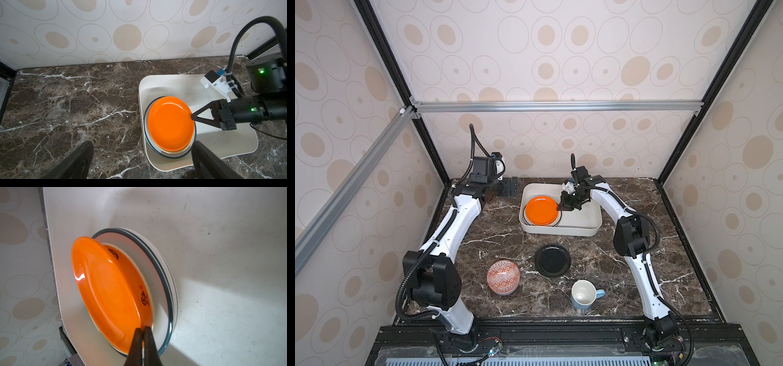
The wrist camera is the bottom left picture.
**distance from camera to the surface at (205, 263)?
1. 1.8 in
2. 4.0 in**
2

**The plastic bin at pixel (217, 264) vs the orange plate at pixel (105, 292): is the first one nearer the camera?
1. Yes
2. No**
1

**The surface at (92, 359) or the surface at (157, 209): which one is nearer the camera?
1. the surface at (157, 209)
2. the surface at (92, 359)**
1

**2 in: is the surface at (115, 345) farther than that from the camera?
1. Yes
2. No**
1

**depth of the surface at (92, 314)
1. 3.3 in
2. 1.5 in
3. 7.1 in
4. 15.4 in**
3

